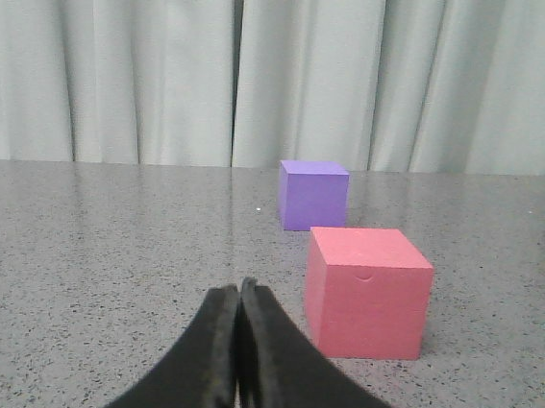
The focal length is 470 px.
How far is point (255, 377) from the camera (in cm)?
8.5
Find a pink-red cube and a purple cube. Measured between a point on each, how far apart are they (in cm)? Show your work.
Pink-red cube: pixel (368, 277), depth ≈ 26.1 cm
Purple cube: pixel (312, 187), depth ≈ 45.9 cm
Difference in the image plane ≈ 5.9 cm
Depth difference = 45.9 − 26.1 = 19.8 cm
Straight-line distance = √(difference in the image plane² + depth difference²) = √(5.9² + 19.8²) = 20.7 cm
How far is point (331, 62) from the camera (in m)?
0.681
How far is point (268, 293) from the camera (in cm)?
11.4
